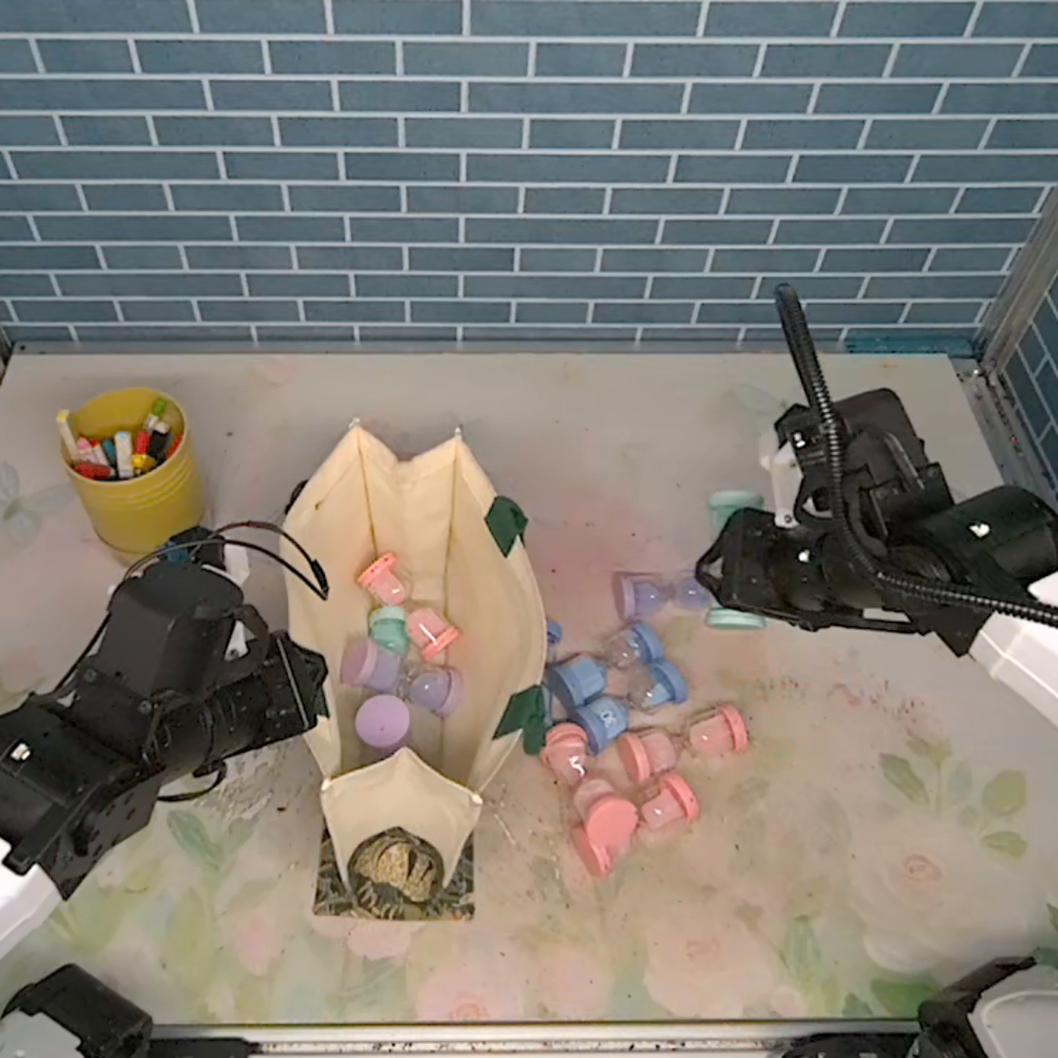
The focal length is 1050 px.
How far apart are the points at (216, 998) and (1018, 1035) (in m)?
0.549
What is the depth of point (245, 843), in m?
0.873
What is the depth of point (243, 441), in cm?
114.5
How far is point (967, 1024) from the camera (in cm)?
65.1
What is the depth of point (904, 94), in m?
1.023
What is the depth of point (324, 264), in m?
1.181
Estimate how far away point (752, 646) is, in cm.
99.3
